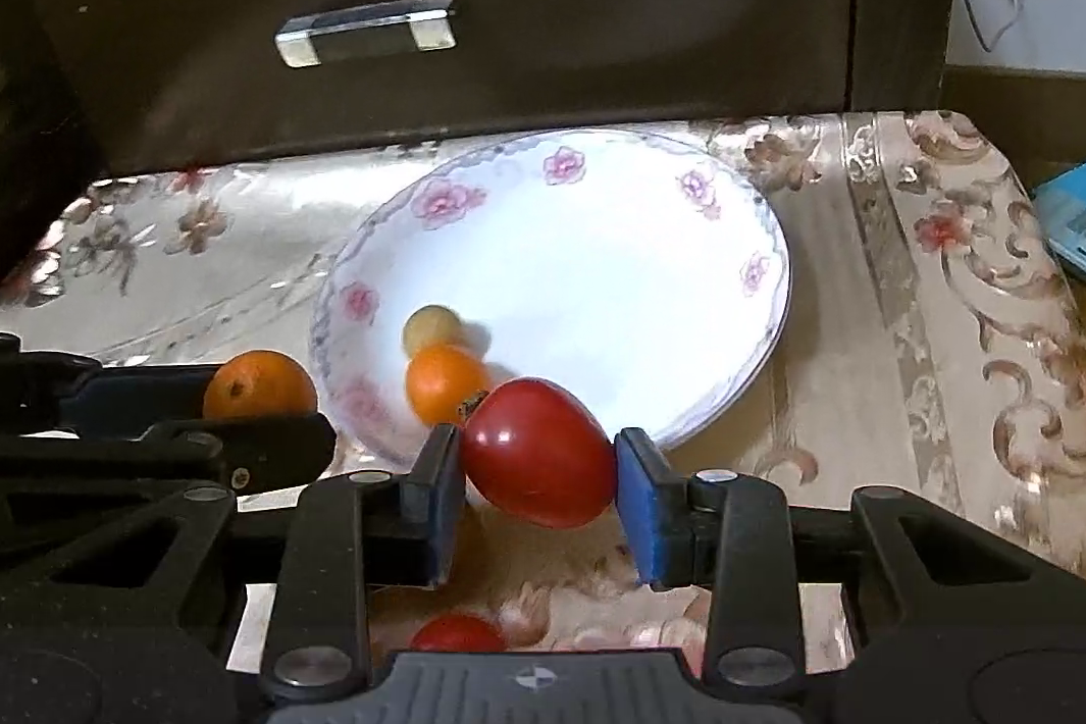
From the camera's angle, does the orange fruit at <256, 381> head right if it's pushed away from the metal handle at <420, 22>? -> no
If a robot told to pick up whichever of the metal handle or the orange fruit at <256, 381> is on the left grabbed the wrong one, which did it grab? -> the metal handle
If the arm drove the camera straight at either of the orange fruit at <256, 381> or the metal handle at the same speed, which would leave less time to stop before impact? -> the orange fruit
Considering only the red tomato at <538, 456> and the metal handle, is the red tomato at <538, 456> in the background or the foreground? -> the foreground
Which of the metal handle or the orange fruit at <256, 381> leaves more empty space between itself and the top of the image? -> the orange fruit
